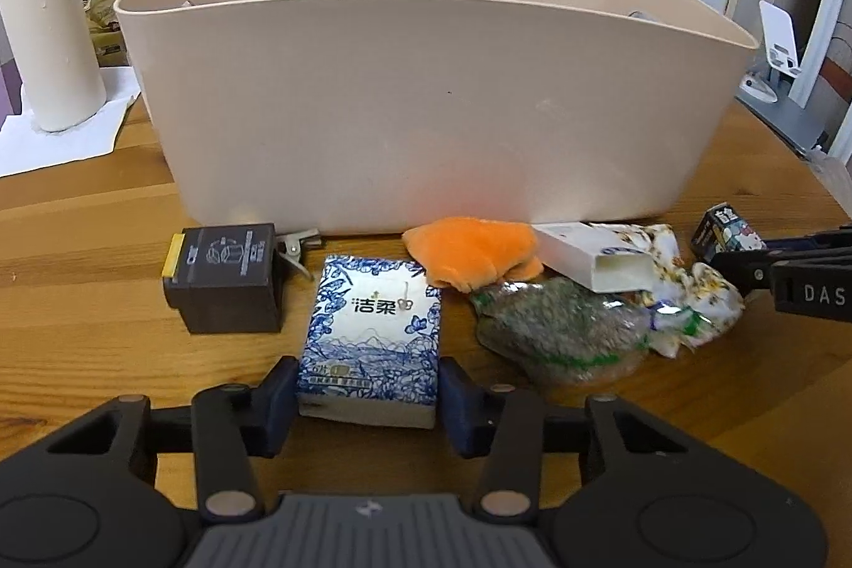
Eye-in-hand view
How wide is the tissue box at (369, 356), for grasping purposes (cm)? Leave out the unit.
4.2
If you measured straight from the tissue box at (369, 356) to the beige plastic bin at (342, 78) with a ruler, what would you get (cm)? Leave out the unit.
9.1
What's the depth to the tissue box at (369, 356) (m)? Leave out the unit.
0.145
